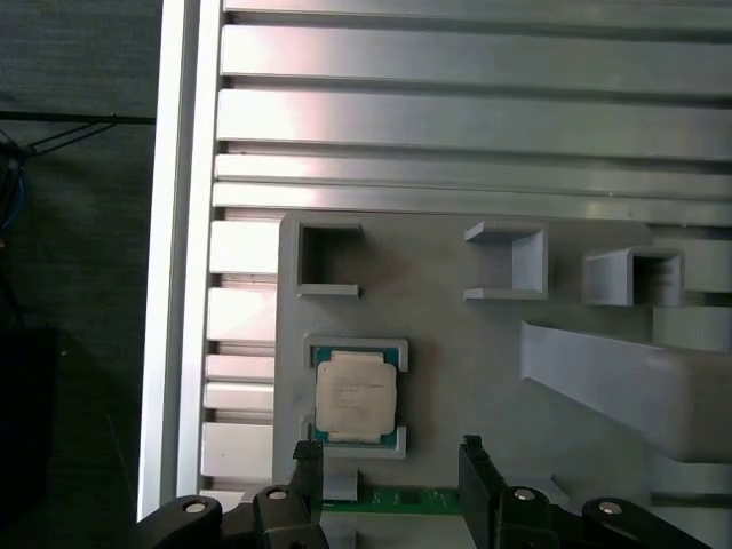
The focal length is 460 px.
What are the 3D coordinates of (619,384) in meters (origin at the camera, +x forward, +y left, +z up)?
(0.156, -0.089, -0.037)

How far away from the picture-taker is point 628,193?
27.1 centimetres

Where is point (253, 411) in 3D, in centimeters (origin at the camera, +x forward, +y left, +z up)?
(26.8, 6.6, -7.8)

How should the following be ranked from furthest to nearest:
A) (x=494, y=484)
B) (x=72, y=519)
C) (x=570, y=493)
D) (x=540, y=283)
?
(x=72, y=519)
(x=570, y=493)
(x=540, y=283)
(x=494, y=484)

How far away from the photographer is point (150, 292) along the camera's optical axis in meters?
0.270

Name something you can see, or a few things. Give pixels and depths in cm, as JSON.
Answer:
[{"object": "memory stick", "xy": [400, 500], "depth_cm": 24.5}, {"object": "cpu", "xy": [357, 397], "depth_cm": 24.5}]

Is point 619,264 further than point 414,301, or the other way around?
point 414,301

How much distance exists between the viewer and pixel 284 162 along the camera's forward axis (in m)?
0.273

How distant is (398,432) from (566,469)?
0.102 meters

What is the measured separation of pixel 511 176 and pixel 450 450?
0.540 ft

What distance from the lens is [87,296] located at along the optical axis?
1134mm

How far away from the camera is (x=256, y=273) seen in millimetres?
271

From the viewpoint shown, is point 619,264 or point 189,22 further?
point 189,22

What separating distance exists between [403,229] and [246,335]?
0.112 meters

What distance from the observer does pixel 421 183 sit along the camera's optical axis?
272 mm

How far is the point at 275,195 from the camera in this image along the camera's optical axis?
0.892 ft

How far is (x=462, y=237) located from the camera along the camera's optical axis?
26.3 centimetres

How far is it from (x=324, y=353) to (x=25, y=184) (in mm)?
1264
